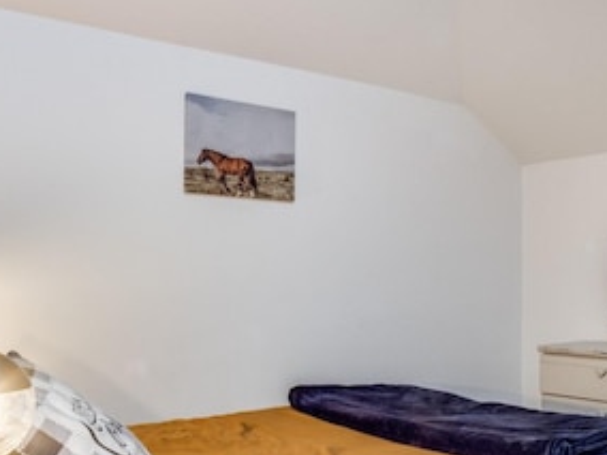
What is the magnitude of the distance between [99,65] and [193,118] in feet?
1.38

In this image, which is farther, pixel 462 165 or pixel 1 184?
pixel 462 165

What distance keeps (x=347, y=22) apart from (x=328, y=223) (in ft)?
3.18

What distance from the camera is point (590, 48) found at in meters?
3.45

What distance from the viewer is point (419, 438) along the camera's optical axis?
2.45 m

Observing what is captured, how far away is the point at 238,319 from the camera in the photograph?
11.5 feet

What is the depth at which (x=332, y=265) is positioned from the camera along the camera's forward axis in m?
3.80

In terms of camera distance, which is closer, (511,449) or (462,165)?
(511,449)

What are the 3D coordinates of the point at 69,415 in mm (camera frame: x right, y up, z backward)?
(-459, -383, -1567)

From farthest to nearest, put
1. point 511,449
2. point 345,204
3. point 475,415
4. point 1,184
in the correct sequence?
point 345,204 → point 1,184 → point 475,415 → point 511,449

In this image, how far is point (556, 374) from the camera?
147 inches

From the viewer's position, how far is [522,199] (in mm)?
4586

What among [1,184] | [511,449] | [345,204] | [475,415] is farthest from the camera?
[345,204]

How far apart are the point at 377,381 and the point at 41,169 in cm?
187

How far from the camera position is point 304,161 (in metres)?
3.77

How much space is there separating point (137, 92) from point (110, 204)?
0.50m

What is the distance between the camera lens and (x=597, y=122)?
3.89m

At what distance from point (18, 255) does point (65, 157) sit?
1.42ft

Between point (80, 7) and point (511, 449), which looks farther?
point (80, 7)

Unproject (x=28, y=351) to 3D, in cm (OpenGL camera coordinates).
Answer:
(-104, -49, -308)

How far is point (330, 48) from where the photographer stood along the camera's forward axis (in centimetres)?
371

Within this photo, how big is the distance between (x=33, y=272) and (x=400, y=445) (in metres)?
1.60

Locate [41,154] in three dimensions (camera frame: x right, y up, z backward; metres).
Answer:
(-0.99, 0.27, -3.18)
